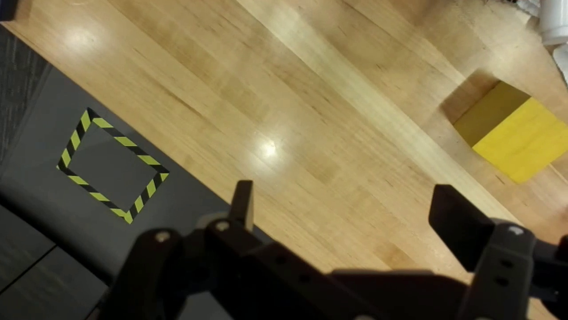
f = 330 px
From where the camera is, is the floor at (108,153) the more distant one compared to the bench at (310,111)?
Yes
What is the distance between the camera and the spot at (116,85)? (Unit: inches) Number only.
13.2
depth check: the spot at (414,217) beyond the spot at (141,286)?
Yes
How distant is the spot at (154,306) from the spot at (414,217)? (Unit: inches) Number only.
12.2
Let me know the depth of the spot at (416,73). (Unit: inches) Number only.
10.9
